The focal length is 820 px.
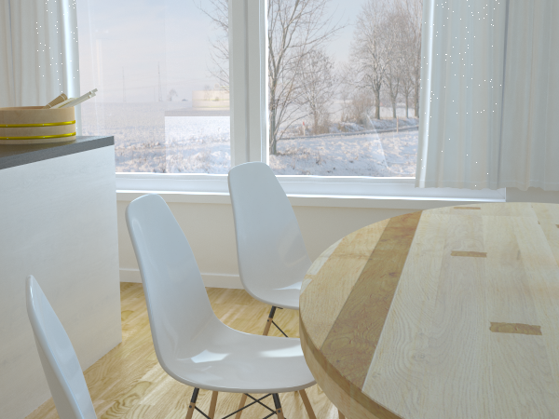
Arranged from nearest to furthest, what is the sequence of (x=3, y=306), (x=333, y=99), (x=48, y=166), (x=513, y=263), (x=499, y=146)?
(x=513, y=263) → (x=3, y=306) → (x=48, y=166) → (x=499, y=146) → (x=333, y=99)

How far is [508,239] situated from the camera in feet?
7.98

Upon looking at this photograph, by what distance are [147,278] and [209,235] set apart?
266 centimetres

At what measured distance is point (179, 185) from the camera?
15.5 ft

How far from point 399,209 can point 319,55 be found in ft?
3.06

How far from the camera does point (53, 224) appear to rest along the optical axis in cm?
308

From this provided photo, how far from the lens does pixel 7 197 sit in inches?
109

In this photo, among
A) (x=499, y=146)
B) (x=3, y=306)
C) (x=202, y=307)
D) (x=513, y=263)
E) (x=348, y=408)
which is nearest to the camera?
(x=348, y=408)

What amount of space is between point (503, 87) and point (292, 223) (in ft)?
5.42

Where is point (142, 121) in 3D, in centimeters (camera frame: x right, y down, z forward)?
(-80, -51, 475)

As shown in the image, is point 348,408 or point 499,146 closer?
point 348,408

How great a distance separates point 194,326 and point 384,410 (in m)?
1.12

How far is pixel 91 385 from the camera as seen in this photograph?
10.6 feet

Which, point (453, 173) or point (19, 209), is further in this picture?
point (453, 173)

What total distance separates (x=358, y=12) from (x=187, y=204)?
1.41 m

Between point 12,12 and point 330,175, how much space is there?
2038mm

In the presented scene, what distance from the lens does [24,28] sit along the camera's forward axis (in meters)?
4.61

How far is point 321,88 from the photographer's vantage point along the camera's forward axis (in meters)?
4.50

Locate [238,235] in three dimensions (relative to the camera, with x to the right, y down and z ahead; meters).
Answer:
(-0.14, 0.09, 2.76)

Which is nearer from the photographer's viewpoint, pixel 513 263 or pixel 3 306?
pixel 513 263

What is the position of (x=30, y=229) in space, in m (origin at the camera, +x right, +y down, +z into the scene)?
(-0.90, 0.07, 2.91)

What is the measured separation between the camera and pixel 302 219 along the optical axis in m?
4.55

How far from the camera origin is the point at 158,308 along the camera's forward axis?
210 centimetres
